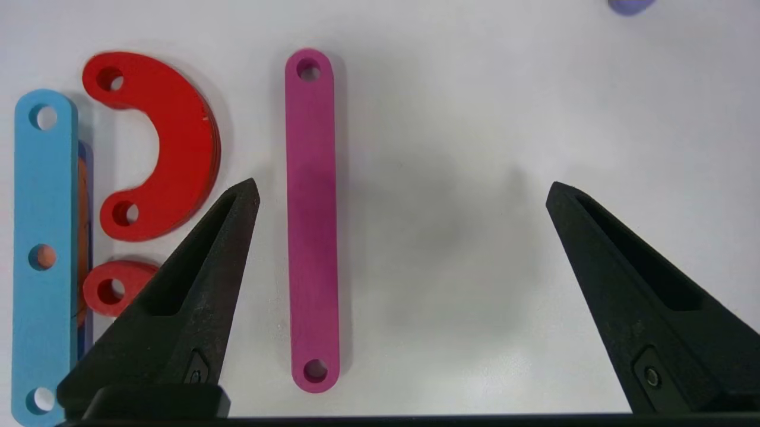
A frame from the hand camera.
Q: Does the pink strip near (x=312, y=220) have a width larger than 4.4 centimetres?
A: No.
